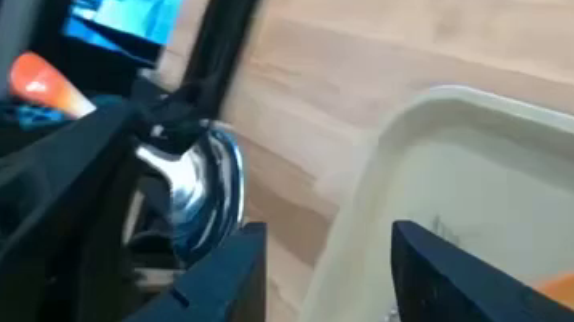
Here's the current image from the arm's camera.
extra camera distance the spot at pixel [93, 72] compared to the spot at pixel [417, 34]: 49 cm
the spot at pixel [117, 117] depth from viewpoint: 17 cm
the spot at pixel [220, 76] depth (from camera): 56 cm
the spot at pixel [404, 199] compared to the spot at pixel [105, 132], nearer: the spot at pixel [105, 132]
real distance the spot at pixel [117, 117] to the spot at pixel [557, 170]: 24 cm
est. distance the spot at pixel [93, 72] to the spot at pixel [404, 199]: 68 cm
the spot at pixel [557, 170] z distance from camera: 29 cm
